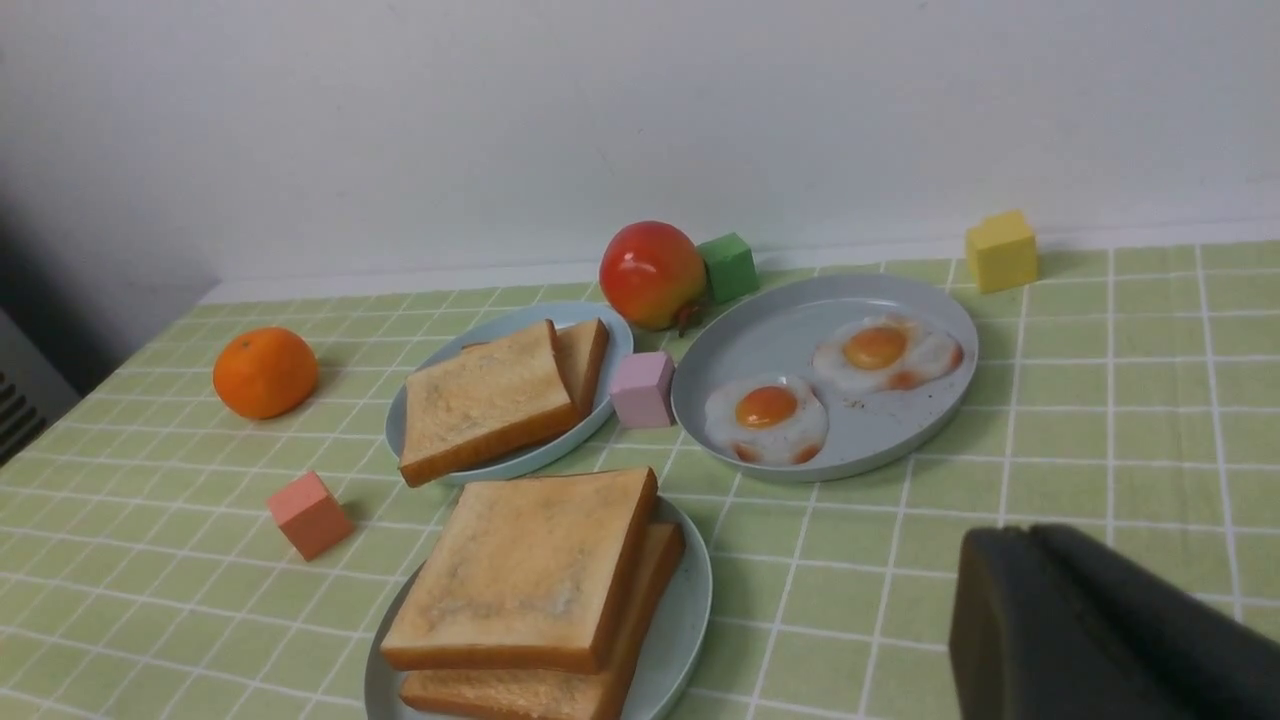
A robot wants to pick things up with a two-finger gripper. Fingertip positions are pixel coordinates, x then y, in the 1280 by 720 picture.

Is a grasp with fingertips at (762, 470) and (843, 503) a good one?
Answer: No

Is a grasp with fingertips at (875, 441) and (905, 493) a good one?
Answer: Yes

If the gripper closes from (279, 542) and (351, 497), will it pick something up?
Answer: Yes

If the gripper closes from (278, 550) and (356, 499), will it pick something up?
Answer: Yes

